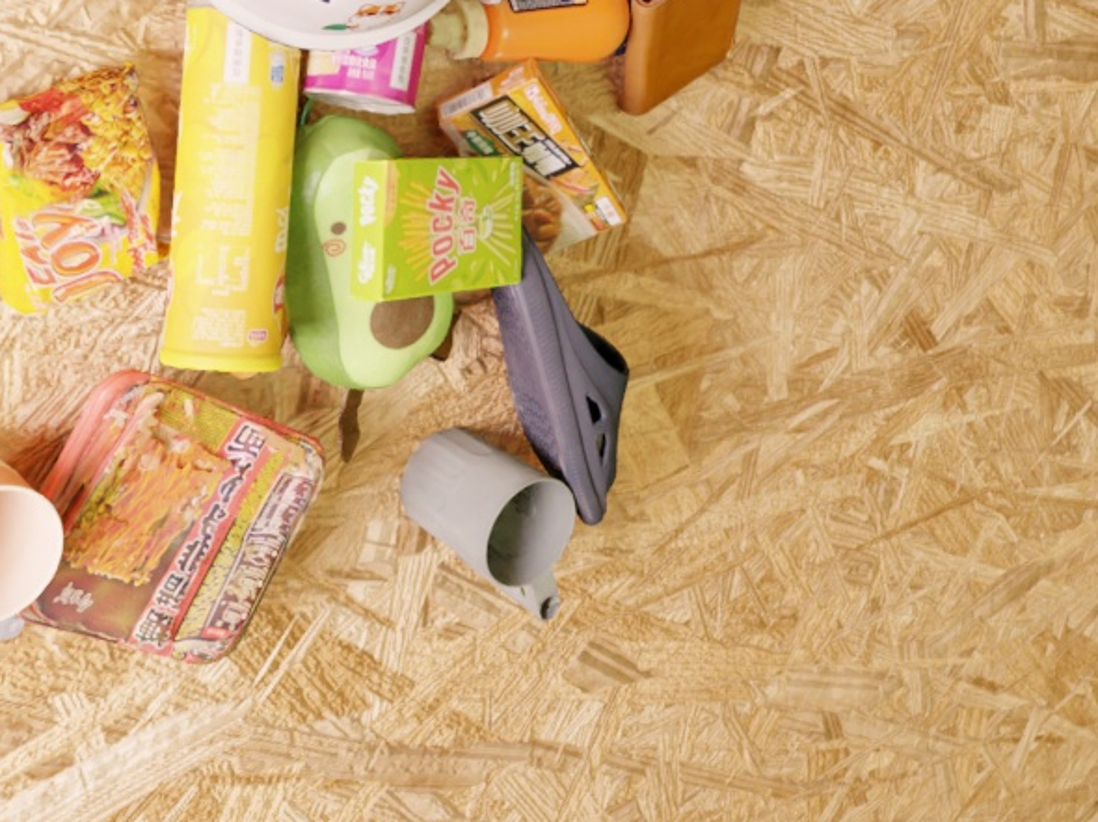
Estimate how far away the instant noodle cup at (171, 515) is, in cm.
105.4
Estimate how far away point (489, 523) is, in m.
1.190
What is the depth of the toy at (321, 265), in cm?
110.1
